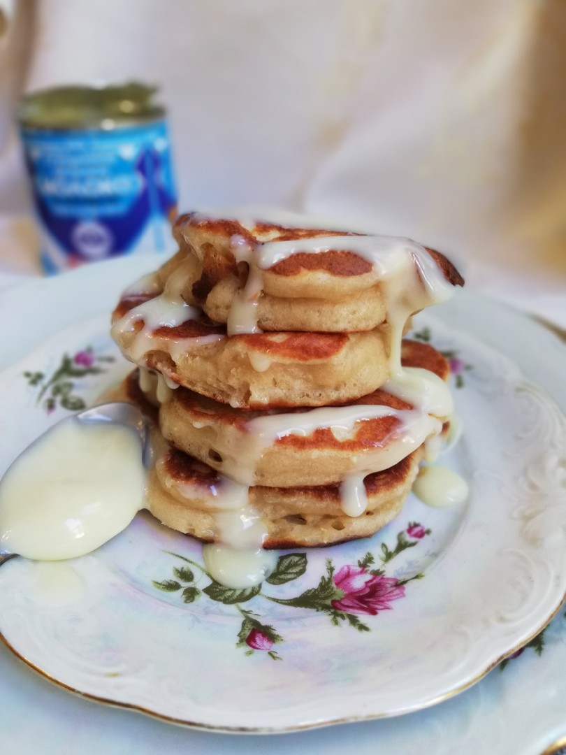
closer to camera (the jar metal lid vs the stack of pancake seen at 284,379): stack of pancake
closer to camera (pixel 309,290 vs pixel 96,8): pixel 309,290
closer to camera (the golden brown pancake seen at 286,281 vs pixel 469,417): golden brown pancake seen at 286,281
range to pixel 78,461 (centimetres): 35.0
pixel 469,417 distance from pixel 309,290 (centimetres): 10.9
